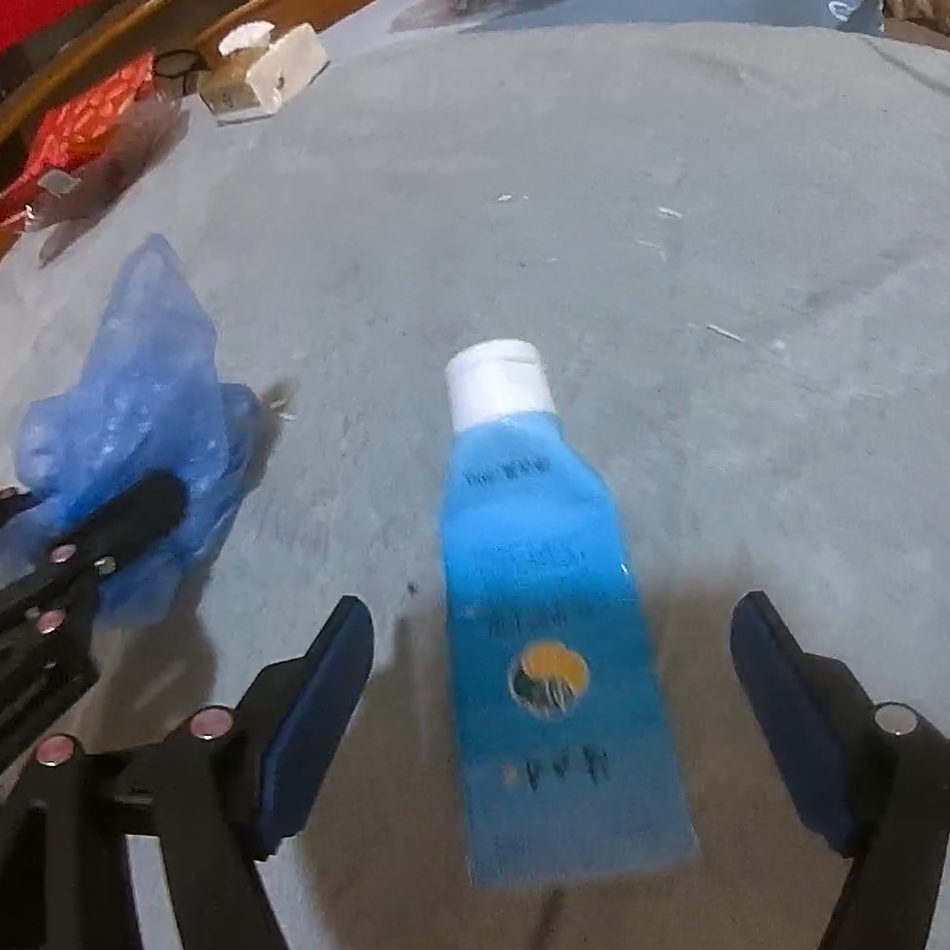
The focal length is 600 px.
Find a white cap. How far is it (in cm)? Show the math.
Position in the image: (500, 387)
Edges: (448, 392), (544, 371)
Apparent size = √((544 − 448)² + (392 − 371)²) = 98 px
True size ≈ 2.6 cm
Depth = focal length × true size ÷ apparent size = 600 × 2.6 ÷ 98 = 15.9 cm
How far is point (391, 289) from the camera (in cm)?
22.5
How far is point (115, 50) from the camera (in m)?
0.747
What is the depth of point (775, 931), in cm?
8.6
